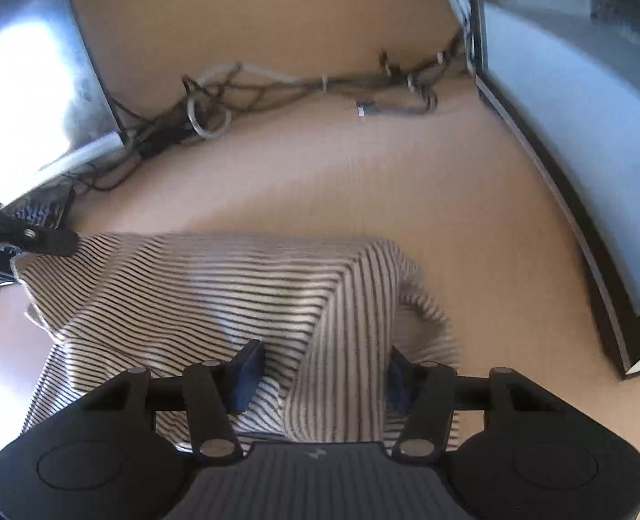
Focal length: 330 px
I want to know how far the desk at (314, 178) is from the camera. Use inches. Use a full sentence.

The desk at (314, 178) appears at a camera distance of 12.7 in.

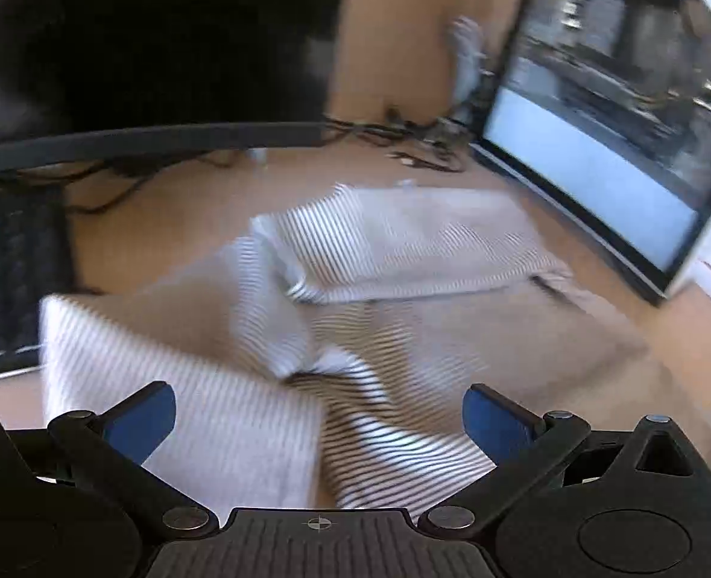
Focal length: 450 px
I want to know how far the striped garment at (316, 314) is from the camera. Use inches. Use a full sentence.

The striped garment at (316, 314) appears at a camera distance of 11.7 in.

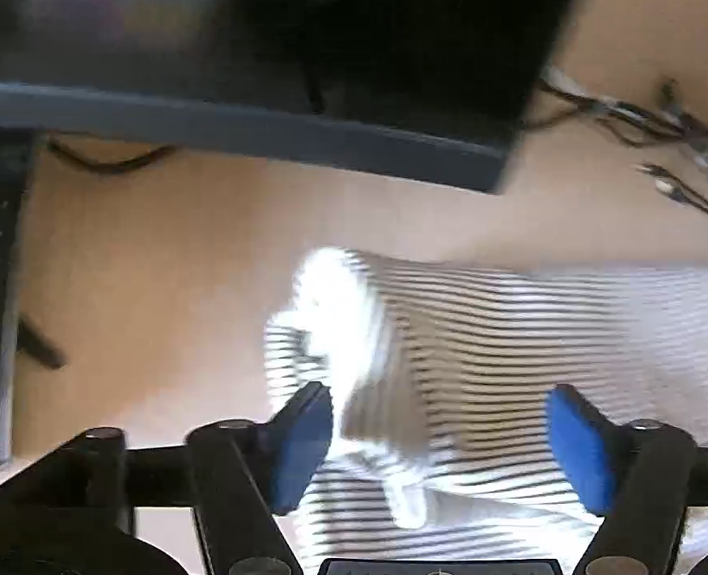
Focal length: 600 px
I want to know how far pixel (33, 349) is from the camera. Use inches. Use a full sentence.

Pixel (33, 349) appears at a camera distance of 8.1 in.

